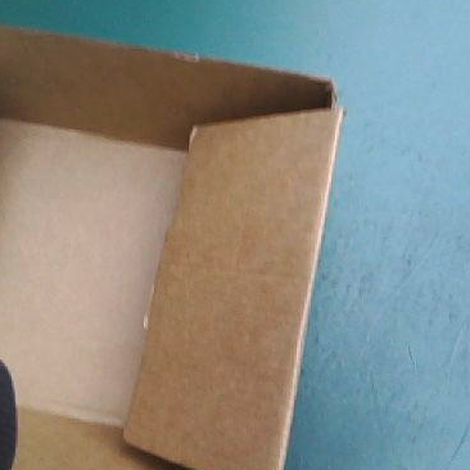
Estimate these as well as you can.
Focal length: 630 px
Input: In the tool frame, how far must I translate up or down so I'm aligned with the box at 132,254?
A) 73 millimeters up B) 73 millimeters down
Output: B)
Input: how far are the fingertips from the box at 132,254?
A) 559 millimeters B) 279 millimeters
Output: B)
